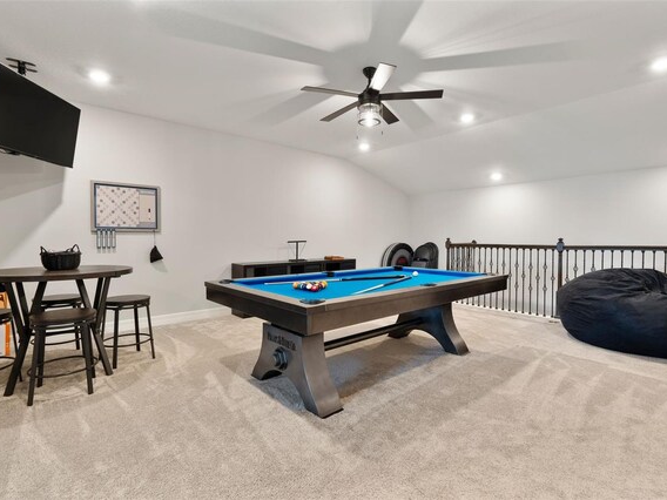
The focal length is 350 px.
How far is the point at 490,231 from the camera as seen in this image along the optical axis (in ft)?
21.1

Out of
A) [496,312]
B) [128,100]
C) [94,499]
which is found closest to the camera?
[94,499]

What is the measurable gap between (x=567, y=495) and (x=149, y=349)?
11.1 feet

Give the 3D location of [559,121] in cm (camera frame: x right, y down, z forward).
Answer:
(273, -155, 412)

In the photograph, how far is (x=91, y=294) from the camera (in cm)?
404

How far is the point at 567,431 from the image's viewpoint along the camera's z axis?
1.88m

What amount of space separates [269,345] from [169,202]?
2811mm

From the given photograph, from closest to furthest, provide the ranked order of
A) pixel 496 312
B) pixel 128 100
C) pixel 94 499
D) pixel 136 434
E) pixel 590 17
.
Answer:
pixel 94 499
pixel 136 434
pixel 590 17
pixel 128 100
pixel 496 312

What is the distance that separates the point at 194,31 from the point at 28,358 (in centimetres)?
312

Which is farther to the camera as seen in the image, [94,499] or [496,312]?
[496,312]

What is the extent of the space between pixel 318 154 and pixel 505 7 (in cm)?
398

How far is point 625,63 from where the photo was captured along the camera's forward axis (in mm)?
2862

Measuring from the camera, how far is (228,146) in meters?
4.93

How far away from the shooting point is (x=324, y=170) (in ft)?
19.8

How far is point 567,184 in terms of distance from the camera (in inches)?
215

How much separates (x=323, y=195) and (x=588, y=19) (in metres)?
4.21

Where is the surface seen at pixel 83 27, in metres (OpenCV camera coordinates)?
(-1.76, -1.57, 2.52)

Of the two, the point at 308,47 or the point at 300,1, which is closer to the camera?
the point at 300,1

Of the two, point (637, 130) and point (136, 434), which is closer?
point (136, 434)

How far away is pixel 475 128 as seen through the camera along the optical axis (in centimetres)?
469

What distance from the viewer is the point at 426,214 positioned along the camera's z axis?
24.3 ft

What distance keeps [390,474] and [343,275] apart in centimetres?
192

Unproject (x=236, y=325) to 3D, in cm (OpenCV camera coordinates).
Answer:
(-118, 93, 432)
